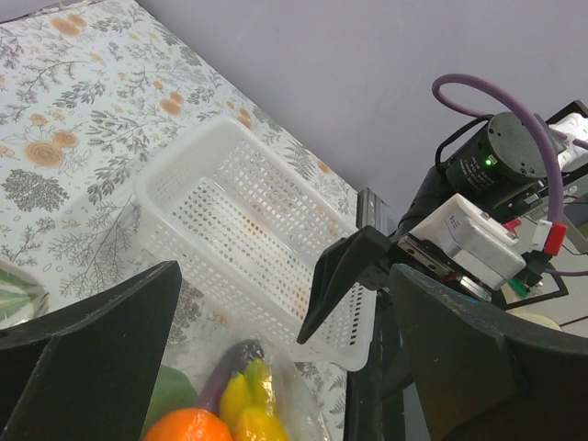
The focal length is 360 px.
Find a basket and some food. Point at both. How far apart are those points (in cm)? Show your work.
Basket: at (230, 211), depth ≈ 59.7 cm
Food: at (186, 424), depth ≈ 26.8 cm
Offset in the image plane ≈ 17.2 cm
Depth offset = 59.7 - 26.8 = 32.9 cm
Distance = sqrt(offset in the image plane^2 + depth offset^2) = sqrt(17.2^2 + 32.9^2) = 37.1 cm
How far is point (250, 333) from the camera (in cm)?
48.8
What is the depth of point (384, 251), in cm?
25.1
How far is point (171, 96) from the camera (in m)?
0.673
